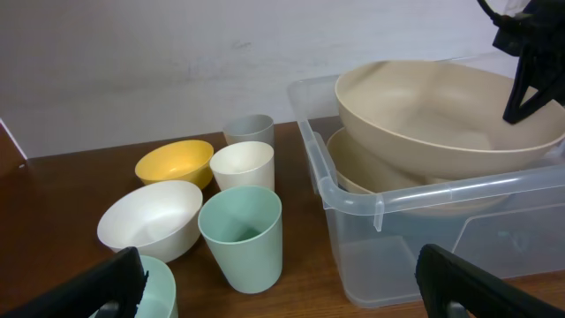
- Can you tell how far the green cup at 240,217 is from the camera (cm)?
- The green cup at 240,217 sits about 29.5cm away.
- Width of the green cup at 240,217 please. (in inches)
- Approximately 2.5in.
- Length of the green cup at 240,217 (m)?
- It's 0.098m long.
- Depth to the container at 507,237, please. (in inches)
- It's 8.1in away.
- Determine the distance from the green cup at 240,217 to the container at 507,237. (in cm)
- approx 22.5cm
